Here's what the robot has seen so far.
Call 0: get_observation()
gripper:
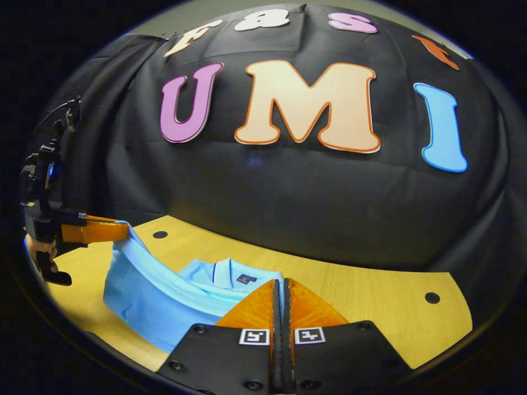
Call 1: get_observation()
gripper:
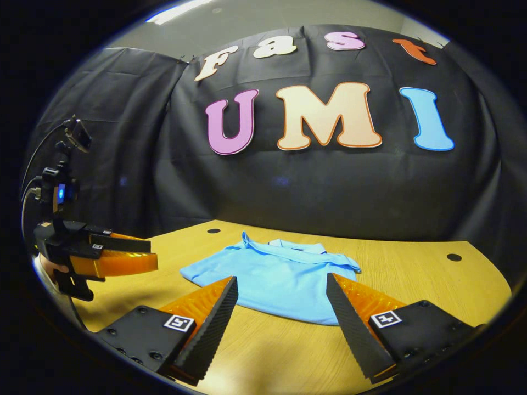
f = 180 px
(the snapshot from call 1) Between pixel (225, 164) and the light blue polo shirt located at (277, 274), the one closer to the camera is the light blue polo shirt located at (277, 274).
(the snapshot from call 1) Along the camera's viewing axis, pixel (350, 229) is 0.543 metres out.
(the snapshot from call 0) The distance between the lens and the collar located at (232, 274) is 0.387 metres.
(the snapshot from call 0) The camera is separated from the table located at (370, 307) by 0.255 metres.
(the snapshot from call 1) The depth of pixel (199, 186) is 0.820 metres.
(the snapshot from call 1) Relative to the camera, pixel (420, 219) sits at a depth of 0.409 metres.
